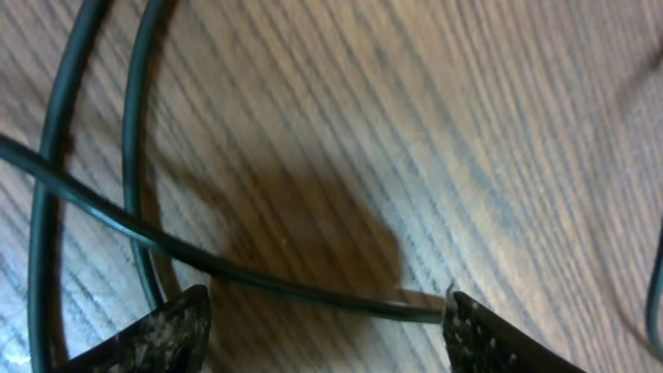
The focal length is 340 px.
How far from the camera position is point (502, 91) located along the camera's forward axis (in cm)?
11.9

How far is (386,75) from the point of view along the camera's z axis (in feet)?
0.358

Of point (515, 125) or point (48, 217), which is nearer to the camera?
point (48, 217)

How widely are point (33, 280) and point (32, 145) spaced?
0.036 metres

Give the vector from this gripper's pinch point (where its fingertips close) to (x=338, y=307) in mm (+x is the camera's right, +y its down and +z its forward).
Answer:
(3, 6, 15)

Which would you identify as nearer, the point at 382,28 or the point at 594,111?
the point at 382,28

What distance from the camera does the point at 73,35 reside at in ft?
0.286

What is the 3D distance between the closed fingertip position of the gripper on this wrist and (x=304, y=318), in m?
0.019

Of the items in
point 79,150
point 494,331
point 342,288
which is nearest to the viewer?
point 494,331

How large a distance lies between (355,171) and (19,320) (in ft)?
0.342

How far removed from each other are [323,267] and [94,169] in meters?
0.073

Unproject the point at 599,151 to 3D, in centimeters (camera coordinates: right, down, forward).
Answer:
(10.5, -1.4, 13.1)

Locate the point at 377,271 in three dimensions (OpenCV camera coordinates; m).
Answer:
(0.015, 0.029, 0.115)

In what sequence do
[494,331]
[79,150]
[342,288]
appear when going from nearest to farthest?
[494,331]
[79,150]
[342,288]

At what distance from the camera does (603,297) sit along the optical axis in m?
0.139

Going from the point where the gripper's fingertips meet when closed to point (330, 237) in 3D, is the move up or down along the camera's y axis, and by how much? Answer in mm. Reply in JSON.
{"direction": "up", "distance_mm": 17}

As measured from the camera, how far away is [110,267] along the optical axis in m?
0.096

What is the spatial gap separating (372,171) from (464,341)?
0.182ft

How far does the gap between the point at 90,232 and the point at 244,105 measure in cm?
5.7

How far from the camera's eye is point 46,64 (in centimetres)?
8.8

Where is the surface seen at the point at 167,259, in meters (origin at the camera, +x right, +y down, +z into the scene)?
(-0.049, 0.021, 0.099)

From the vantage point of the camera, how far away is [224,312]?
0.341 feet

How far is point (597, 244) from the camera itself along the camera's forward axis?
136mm

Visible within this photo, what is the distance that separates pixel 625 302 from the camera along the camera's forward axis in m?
0.142

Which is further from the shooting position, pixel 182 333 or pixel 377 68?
pixel 377 68

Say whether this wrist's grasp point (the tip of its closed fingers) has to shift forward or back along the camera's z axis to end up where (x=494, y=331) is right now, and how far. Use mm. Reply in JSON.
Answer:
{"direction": "back", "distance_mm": 25}
